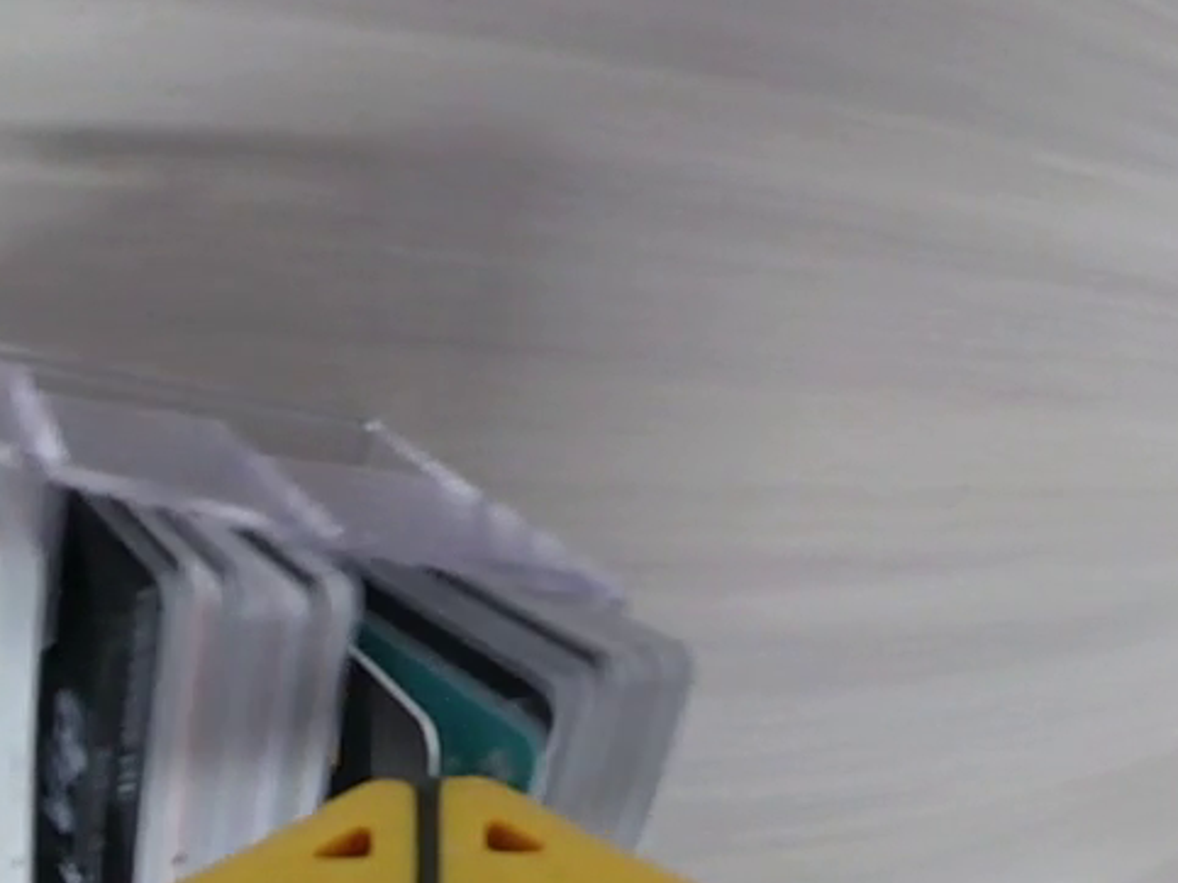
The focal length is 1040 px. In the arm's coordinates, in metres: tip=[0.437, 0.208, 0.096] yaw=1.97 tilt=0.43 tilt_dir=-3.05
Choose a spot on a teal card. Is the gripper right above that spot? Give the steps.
Teal card: at (462, 708)
Where the gripper would land: (387, 579)
Offset right in the image ≈ 0.001 m
Offset up in the image ≈ 0.010 m (measured in the arm's xy plane; from this camera angle, the point appears below the landing spot)
Image right, in the arm's axes = (cos(yaw), sin(yaw)) = (cos(1.97), sin(1.97)) = (-0.389, 0.921)
Image up, in the arm's axes = (-sin(yaw), cos(yaw)) = (-0.921, -0.389)
Move = offset right × image right + offset up × image up = 0.001 × (-0.389, 0.921) + 0.010 × (-0.921, -0.389) = (-0.010, -0.003) m
Goal = tip + move = (0.437, 0.208) + (-0.010, -0.003) = (0.427, 0.205) m
Length of the move = √((-0.010)² + (-0.003)²) = 0.010 m
Lined up (within 0.02 m)? 0.010 < 0.02, so yes
